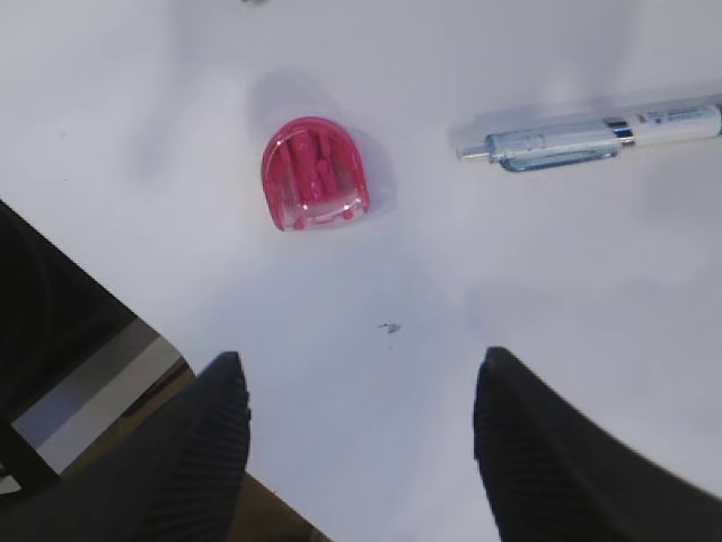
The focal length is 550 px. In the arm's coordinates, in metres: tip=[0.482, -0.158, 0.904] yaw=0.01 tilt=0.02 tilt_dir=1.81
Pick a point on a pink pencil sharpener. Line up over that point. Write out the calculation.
Pink pencil sharpener: pixel (314, 181)
Where the gripper would land: (353, 220)
Error right in the picture ≈ -0.015 m
Error up in the picture ≈ 0.015 m
Picture right, in the arm's axes = (cos(yaw), sin(yaw)) = (cos(0.01), sin(0.01)) = (1.000, 0.010)
Picture up, in the arm's axes = (-sin(yaw), cos(yaw)) = (-0.010, 1.000)
Move = error right × picture right + error up × picture up = -0.015 × (1.000, 0.010) + 0.015 × (-0.010, 1.000) = (-0.015, 0.015) m
Target = tip + move = (0.482, -0.158) + (-0.015, 0.015) = (0.467, -0.143) m
Distance to move = √((-0.015)² + 0.015²) = 0.021 m
Lined up before moving (within 0.02 m)? 0.021 ≥ 0.02, so no
